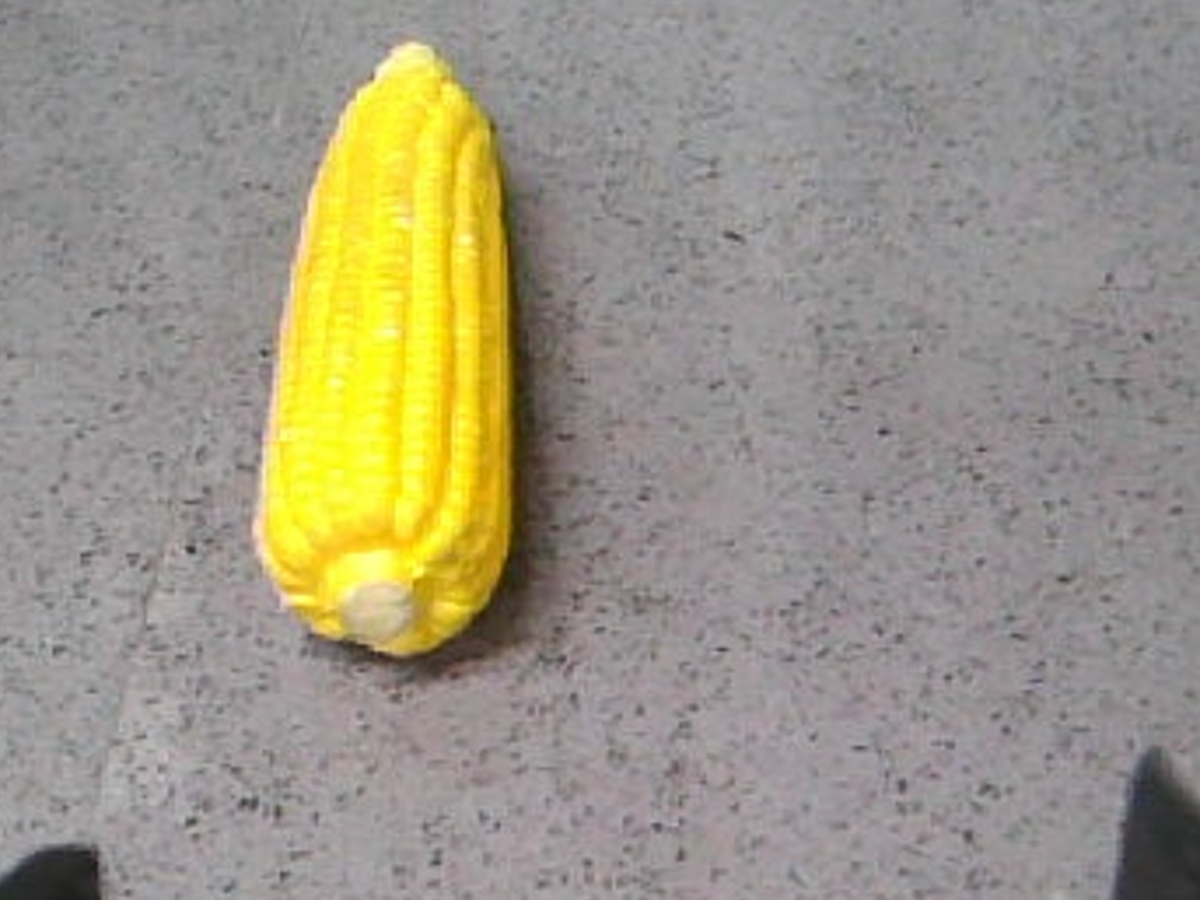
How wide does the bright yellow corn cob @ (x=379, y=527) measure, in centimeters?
The bright yellow corn cob @ (x=379, y=527): about 4.7 centimeters.
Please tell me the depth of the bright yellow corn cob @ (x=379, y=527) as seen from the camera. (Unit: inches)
About 12.3 inches from the camera.
